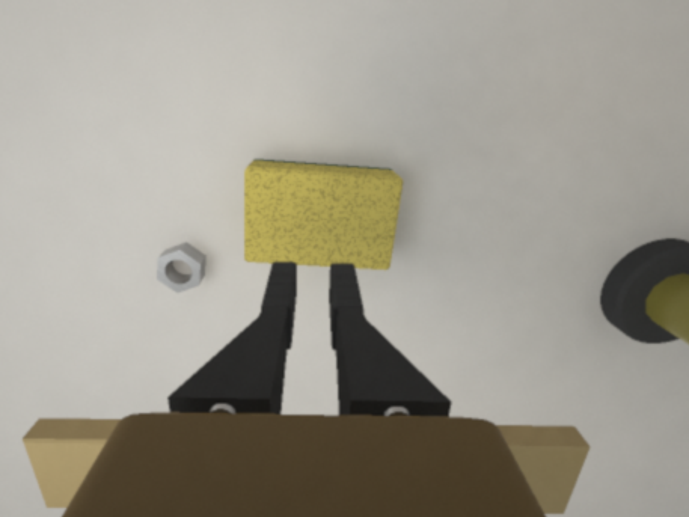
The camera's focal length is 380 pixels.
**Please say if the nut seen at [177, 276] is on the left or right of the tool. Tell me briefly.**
Relative to the end effector, the nut seen at [177, 276] falls on the left.

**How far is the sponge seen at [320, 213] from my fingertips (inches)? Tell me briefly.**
Measured at the fingertips, my distance to the sponge seen at [320, 213] is 4.0in.

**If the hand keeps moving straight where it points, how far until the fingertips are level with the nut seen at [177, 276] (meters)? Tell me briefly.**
The gripper's remaining advance to be level with the nut seen at [177, 276] is 0.126m.

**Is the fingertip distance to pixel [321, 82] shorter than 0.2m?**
Yes

